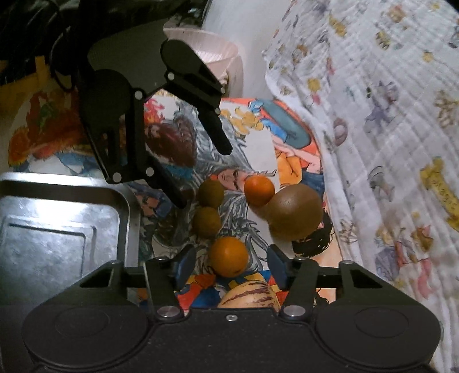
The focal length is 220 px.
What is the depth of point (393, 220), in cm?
18.0
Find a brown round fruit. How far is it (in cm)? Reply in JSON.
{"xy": [295, 211], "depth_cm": 20.3}
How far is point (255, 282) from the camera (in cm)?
15.4
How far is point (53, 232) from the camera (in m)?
0.15
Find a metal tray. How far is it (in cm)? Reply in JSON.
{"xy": [62, 225], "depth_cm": 15.5}
